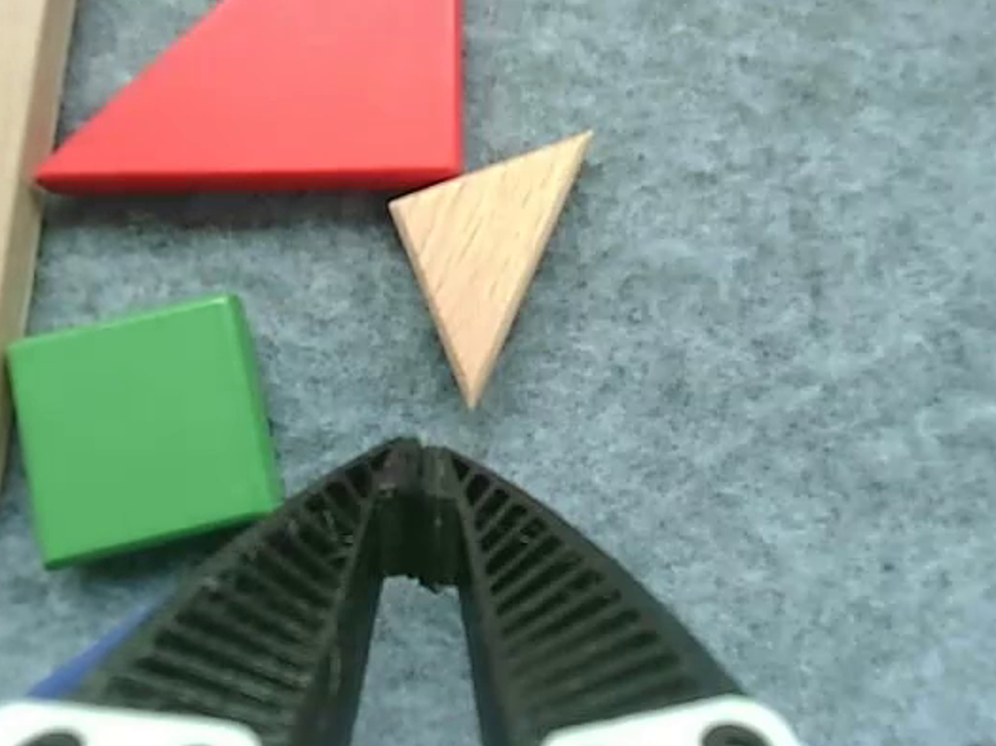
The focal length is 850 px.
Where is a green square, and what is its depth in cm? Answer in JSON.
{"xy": [141, 409], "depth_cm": 12.8}
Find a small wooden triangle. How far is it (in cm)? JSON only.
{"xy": [479, 228], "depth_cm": 13.1}
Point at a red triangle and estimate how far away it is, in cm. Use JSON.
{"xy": [317, 80], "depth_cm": 13.6}
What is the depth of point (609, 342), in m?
0.140
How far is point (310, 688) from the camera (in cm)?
8.0
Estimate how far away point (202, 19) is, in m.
0.139
